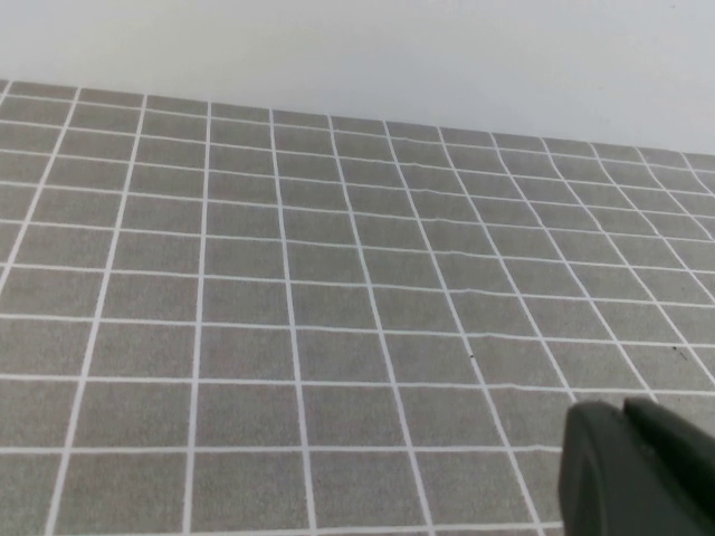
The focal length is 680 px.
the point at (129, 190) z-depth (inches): 16
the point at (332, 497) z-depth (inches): 11
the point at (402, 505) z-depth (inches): 11
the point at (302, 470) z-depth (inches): 11
